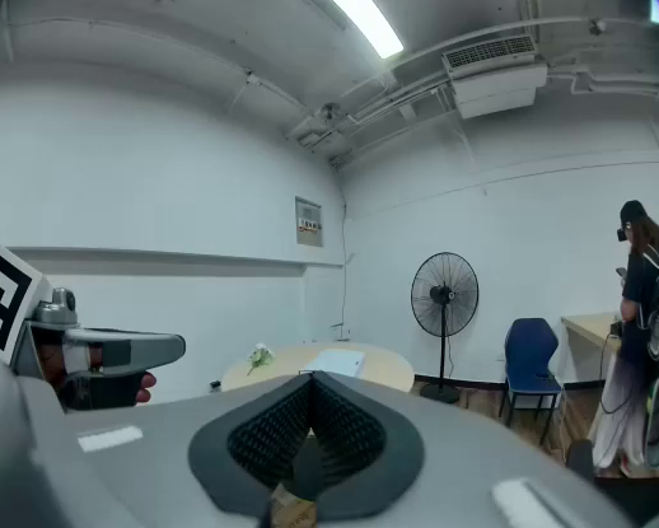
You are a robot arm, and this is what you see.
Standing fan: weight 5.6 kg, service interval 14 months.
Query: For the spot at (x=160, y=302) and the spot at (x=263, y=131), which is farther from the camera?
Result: the spot at (x=263, y=131)
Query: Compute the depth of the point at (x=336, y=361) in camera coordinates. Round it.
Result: around 0.9 metres
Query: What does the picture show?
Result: A wide-angle view of a white-walled room with a round table, a standing fan, a chair and a person at the right, with gripper parts in the foreground.
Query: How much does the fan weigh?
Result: 5.6 kg
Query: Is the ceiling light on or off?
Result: The ceiling light is on.
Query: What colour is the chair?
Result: The chair is dark blue.
